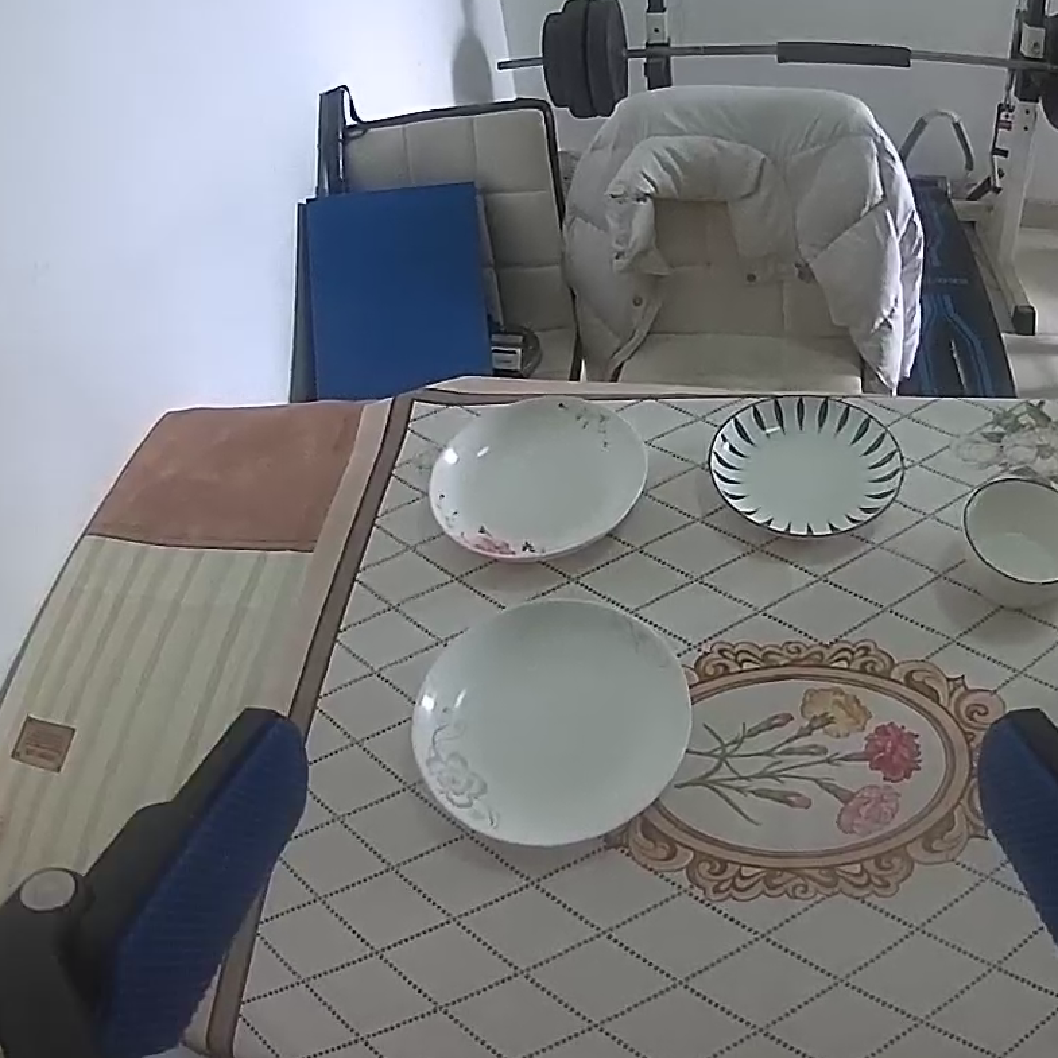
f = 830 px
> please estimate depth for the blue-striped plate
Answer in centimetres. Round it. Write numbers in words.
seventy-six centimetres
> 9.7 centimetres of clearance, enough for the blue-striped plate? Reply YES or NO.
NO
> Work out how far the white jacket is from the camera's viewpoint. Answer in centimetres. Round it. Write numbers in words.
one hundred seventeen centimetres
